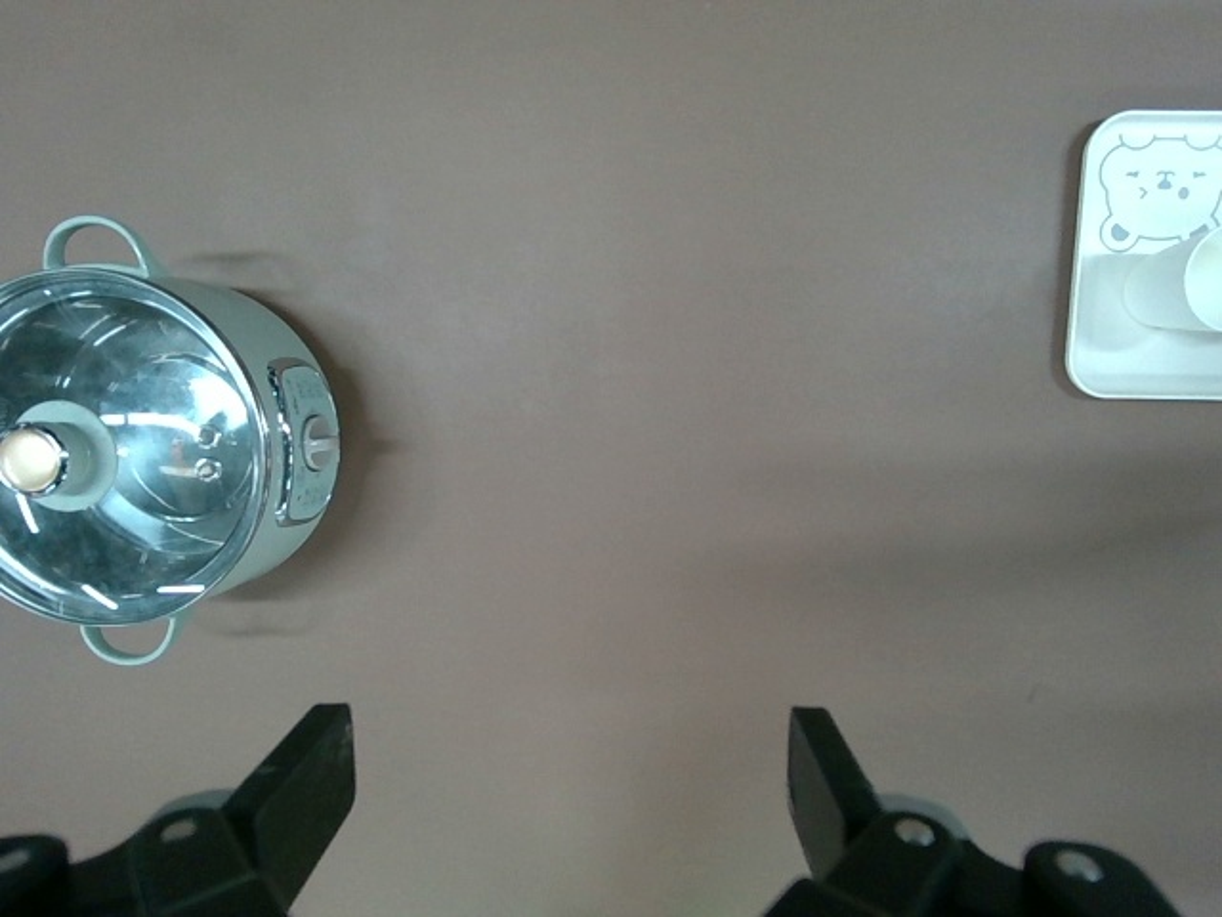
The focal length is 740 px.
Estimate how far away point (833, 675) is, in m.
0.63
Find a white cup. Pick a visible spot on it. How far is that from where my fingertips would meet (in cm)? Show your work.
Where the fingertips would meet: at (570, 746), depth ≈ 16.4 cm
White cup: at (1173, 291), depth ≈ 53.6 cm
Ahead = object depth - fingertip depth = 53.6 - 16.4 = 37.2 cm
Right of the fingertips ≈ 41.7 cm
Down from the fingertips ≈ -19.1 cm
Distance = √(ahead² + right² + down²) = √(37.2² + 41.7² + (-19.1)²) = 59.1 cm
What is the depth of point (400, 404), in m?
0.61
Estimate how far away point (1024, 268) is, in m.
0.59
